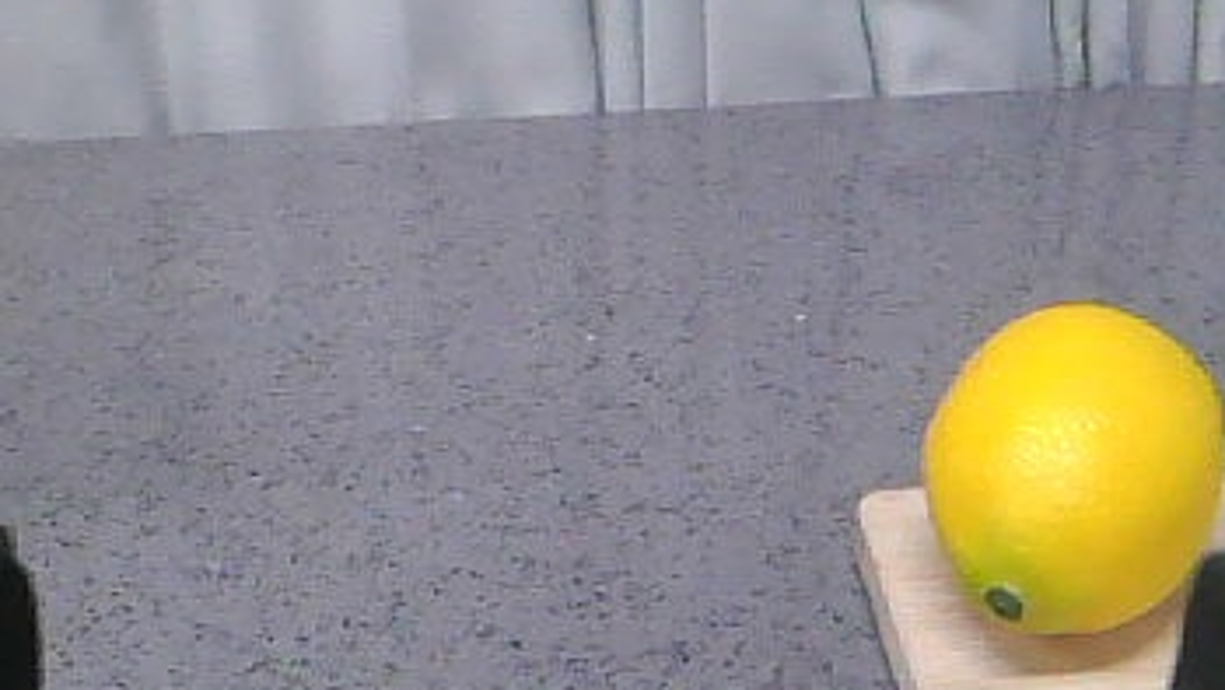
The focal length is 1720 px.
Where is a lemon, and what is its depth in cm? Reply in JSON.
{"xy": [1079, 464], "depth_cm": 38.0}
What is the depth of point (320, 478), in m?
0.510
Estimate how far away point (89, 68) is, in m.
0.741
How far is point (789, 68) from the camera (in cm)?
76.1
